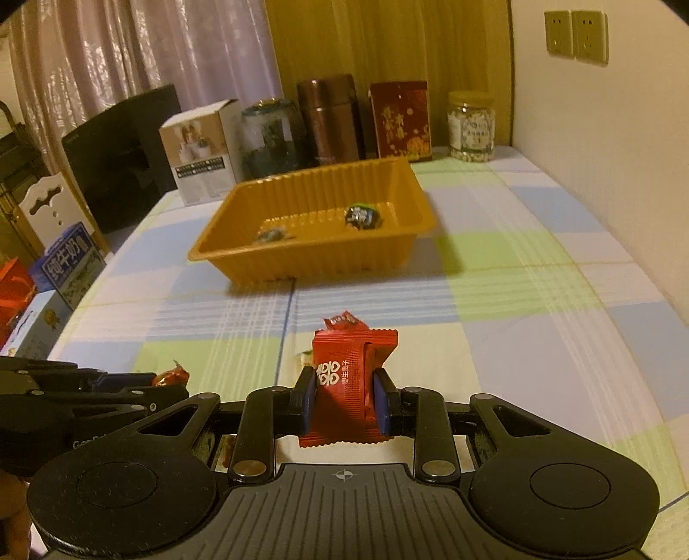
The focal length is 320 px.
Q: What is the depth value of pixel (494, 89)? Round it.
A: 54 centimetres
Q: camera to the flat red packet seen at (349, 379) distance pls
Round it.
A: 13 centimetres
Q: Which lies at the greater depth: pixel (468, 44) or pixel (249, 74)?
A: pixel (249, 74)
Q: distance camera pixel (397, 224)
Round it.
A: 43 centimetres
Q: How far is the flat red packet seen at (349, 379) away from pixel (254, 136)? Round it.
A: 55 centimetres
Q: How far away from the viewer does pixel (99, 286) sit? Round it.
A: 44 centimetres
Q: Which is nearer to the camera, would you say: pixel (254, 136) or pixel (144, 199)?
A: pixel (254, 136)
